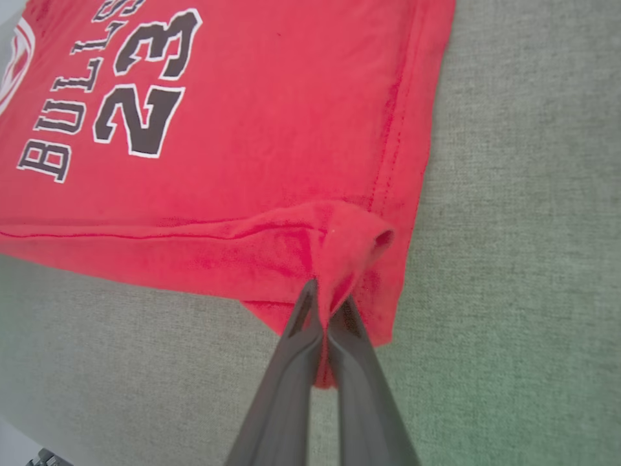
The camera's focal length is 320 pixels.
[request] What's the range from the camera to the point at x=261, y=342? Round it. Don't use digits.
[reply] Sixteen centimetres.
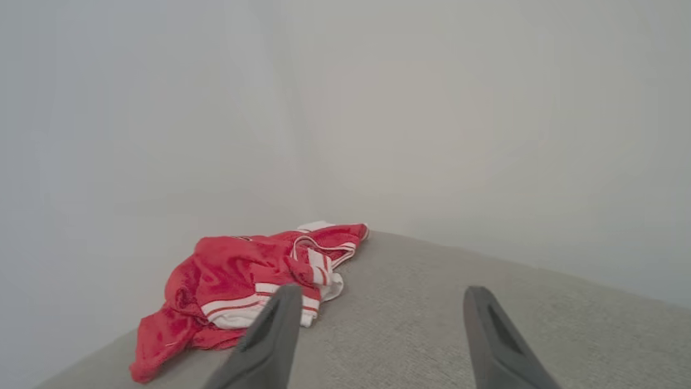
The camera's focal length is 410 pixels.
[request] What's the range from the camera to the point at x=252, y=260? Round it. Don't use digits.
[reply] Forty-two centimetres.
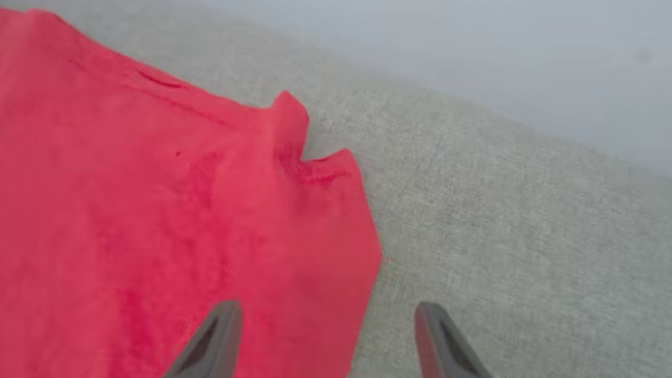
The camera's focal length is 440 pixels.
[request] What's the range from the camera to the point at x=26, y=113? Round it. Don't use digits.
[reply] Twenty-four centimetres.
